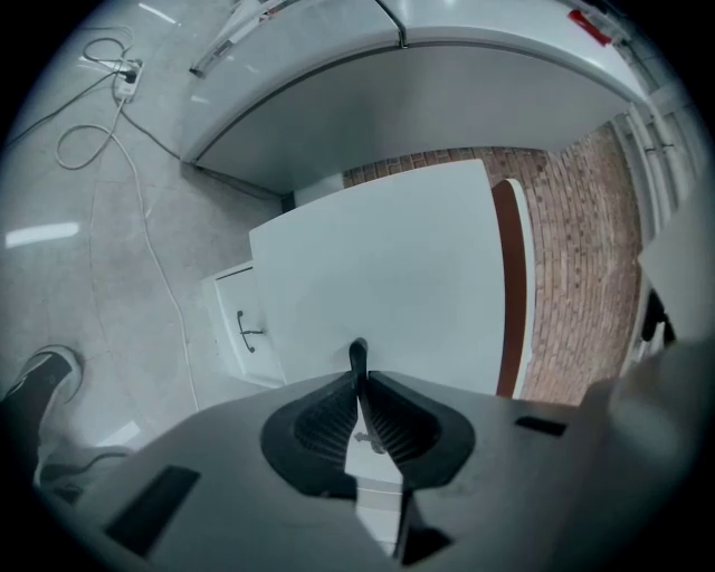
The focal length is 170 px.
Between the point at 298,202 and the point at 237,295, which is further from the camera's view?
the point at 298,202

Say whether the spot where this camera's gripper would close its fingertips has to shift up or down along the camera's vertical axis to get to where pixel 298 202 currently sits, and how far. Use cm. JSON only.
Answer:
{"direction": "up", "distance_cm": 48.3}

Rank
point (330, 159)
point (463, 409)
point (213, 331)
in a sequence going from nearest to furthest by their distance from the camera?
point (463, 409) < point (213, 331) < point (330, 159)

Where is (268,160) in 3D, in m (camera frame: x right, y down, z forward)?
(-0.315, -0.445, 0.462)

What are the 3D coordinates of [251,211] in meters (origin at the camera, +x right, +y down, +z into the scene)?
(-0.449, -0.320, 0.603)

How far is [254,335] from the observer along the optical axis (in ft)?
1.23

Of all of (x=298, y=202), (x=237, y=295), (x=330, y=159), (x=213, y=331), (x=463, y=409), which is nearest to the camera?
(x=463, y=409)

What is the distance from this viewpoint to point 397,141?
1.612 feet

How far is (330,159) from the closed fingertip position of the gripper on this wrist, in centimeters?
72.1

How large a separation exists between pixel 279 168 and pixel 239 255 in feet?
1.21

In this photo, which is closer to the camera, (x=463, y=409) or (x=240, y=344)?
(x=463, y=409)

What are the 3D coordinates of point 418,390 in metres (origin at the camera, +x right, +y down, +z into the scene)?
(0.030, 0.052, 0.075)

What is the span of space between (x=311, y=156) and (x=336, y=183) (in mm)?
231

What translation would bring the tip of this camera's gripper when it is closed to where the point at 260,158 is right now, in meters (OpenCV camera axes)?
(-0.339, -0.492, 0.327)

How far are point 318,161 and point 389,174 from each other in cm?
32.5

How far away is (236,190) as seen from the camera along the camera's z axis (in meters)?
0.52

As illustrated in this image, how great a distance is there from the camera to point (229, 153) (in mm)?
356

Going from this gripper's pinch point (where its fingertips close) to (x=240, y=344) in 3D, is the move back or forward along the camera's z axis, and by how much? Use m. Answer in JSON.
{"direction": "forward", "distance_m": 0.290}

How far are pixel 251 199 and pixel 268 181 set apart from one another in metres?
0.10

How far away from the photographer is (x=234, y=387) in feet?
1.45

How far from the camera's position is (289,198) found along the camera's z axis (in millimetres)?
774

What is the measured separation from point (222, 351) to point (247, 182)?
0.65 m

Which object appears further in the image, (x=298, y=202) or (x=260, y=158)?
(x=298, y=202)

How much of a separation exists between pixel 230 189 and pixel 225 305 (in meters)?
0.46

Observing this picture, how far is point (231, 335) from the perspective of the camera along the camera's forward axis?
401mm

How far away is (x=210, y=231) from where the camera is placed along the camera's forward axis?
1.424 feet

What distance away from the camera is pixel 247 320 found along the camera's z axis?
0.37m
